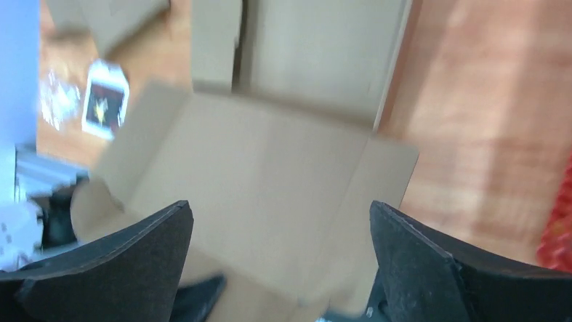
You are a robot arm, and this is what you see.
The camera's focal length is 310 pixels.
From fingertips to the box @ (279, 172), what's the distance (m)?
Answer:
0.19
